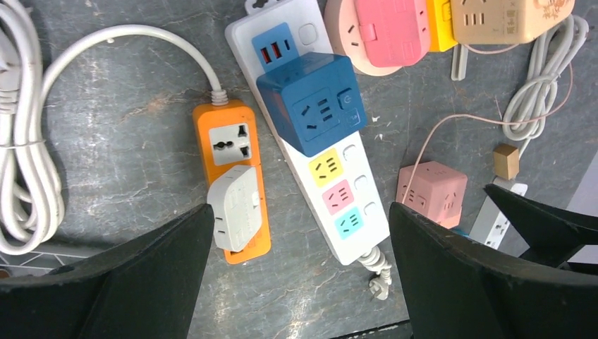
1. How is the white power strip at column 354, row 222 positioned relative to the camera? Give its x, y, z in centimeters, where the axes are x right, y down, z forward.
(6.0, 6.2, 36.5)
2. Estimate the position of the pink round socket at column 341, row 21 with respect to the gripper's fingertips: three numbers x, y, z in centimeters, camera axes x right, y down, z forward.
(3.5, -15.0, 11.8)
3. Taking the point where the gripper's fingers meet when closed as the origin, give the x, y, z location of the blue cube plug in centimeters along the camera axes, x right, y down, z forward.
(0.5, -7.6, 6.4)
